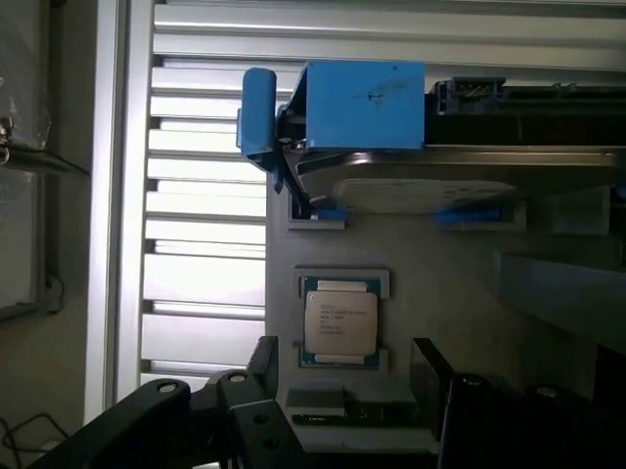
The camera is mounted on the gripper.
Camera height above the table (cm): 24.1
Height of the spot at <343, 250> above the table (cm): 0.0
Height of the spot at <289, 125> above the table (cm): 15.3
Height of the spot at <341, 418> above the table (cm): 2.2
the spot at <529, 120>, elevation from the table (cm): 15.1
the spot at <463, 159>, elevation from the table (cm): 14.7
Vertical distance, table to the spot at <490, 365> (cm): 0.0
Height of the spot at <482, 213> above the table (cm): 2.7
